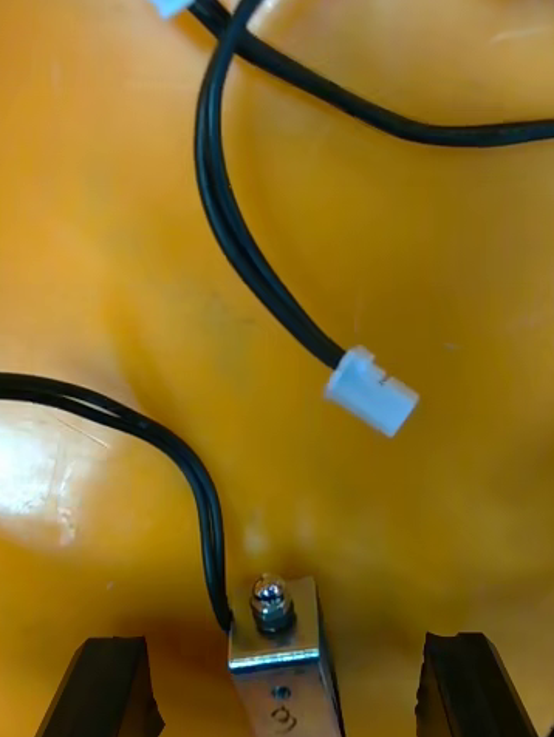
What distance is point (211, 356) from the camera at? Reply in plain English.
The distance between the lens and point (211, 356) is 8.4 centimeters.
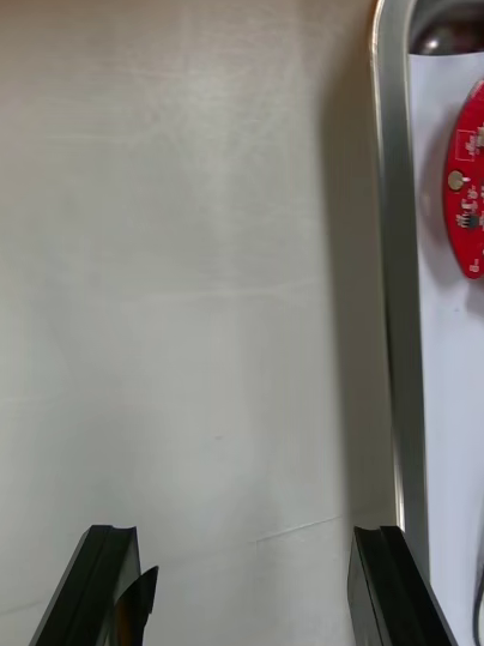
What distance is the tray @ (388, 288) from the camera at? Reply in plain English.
The distance between the lens and the tray @ (388, 288) is 16.5 centimeters.
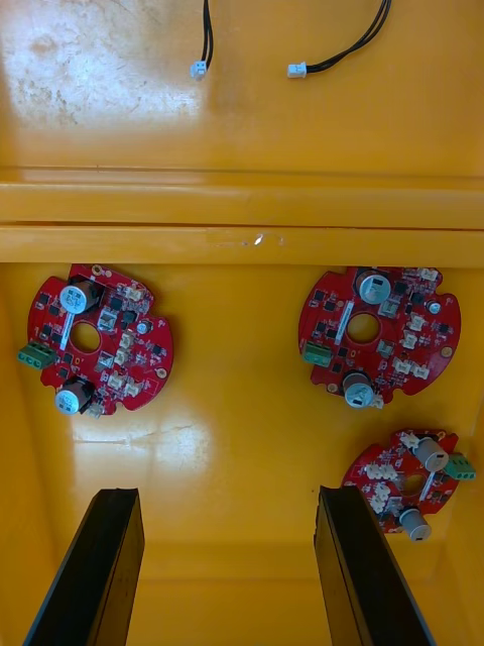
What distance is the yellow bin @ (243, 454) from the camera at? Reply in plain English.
The distance between the lens and the yellow bin @ (243, 454) is 27.2 centimeters.
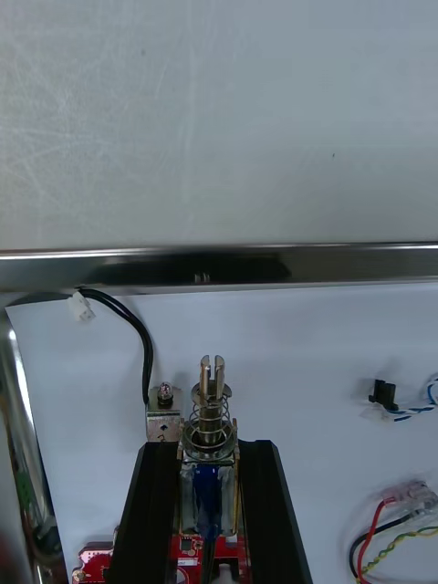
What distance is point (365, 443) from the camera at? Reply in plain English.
The distance between the lens and point (365, 443) is 16.6 centimeters.
